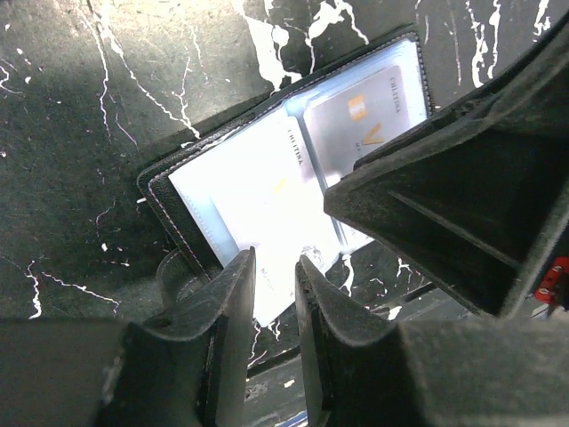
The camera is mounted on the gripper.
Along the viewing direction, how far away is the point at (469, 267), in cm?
11.9
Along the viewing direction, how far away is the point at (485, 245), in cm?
10.3
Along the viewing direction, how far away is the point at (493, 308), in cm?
10.9
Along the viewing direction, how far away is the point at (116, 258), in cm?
16.2
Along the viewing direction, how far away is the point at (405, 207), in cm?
12.5
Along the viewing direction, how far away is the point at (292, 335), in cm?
22.9
